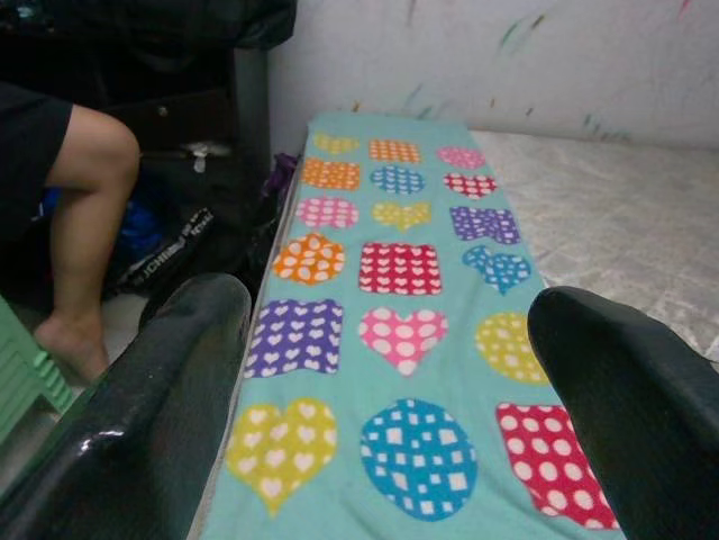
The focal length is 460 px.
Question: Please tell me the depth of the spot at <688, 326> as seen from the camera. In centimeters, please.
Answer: 72.0 cm.

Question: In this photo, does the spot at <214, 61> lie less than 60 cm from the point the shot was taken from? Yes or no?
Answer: No.

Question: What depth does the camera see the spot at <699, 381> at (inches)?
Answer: 2.5 in.

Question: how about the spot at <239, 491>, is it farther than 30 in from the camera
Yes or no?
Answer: No.

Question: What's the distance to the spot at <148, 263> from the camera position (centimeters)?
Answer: 122.2 cm.

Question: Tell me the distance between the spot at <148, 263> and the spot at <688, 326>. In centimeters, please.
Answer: 120.6 cm.

